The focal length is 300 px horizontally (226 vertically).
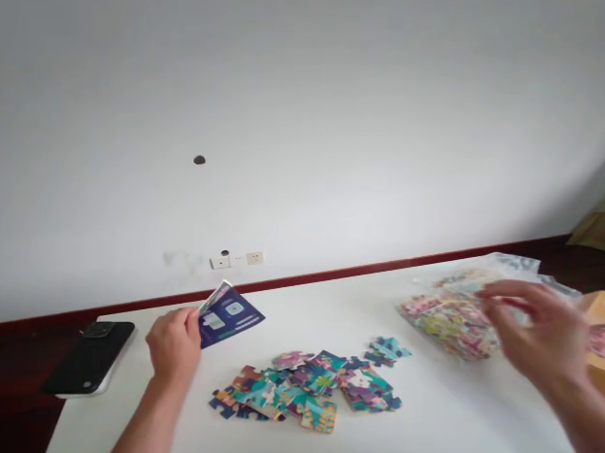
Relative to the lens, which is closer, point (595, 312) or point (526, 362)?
point (526, 362)

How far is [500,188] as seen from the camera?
1.879 meters

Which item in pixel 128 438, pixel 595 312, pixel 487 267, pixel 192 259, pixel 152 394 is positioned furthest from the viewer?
pixel 192 259

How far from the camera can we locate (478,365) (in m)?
0.437

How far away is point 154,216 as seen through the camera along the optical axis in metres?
1.375

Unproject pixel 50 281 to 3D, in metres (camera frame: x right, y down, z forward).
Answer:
(-1.492, 0.414, 1.542)

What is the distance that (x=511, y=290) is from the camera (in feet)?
1.089

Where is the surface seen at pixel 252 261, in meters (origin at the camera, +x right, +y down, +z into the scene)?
(-0.261, 0.239, 1.493)

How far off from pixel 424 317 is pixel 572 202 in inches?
76.93

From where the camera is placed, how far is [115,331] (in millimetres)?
450

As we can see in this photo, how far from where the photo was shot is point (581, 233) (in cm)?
205.9

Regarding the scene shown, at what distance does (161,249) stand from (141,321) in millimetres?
936

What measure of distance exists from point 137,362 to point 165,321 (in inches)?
5.83

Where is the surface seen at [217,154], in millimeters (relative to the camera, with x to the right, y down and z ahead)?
(-375, -392, 1362)

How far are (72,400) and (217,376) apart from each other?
0.723 ft

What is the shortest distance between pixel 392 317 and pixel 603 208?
2.114m

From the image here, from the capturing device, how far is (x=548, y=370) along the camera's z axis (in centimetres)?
27.6

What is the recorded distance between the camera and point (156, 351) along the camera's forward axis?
0.366 metres

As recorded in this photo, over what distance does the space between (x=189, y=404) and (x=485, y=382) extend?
41.8cm

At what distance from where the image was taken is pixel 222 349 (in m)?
0.460

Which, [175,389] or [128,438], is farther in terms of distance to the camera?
[175,389]

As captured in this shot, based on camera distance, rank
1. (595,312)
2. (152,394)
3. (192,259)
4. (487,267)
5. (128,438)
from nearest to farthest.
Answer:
(128,438) < (152,394) < (595,312) < (487,267) < (192,259)

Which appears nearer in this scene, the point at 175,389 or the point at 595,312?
the point at 175,389
